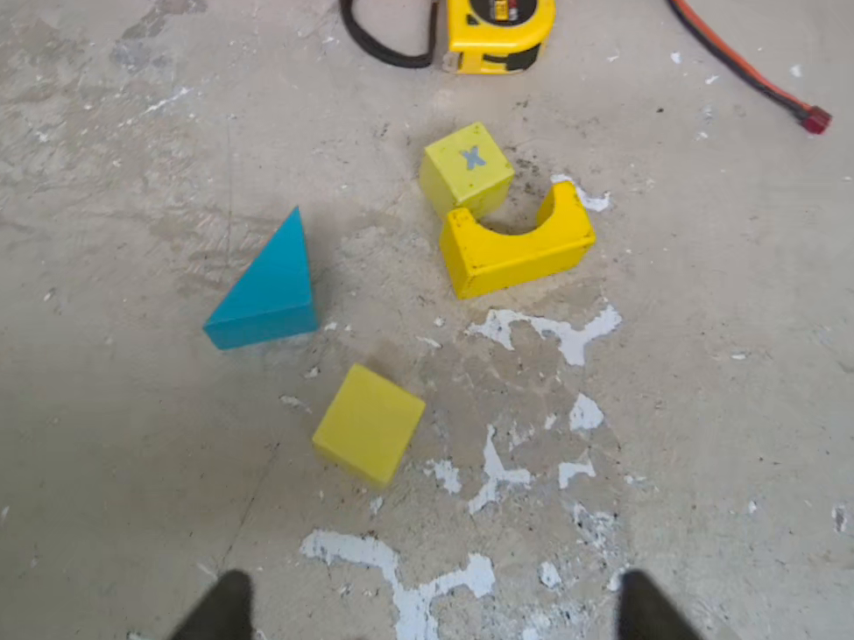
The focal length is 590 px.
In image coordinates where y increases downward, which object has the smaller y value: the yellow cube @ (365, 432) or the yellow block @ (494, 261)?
the yellow block
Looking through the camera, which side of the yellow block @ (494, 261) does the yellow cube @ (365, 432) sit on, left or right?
left
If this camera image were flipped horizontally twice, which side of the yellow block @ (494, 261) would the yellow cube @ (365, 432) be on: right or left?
left
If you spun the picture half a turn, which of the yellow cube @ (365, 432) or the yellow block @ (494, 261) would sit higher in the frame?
the yellow cube
